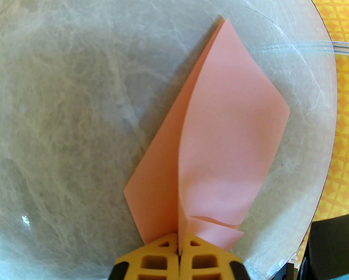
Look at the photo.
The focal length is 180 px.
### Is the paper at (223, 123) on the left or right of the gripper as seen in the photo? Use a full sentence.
In the photo, the paper at (223, 123) is found to the right of the gripper.

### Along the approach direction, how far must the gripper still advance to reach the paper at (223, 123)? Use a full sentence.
In the gripper's forward direction, the gap from the tips to the paper at (223, 123) measures 1.0 in.

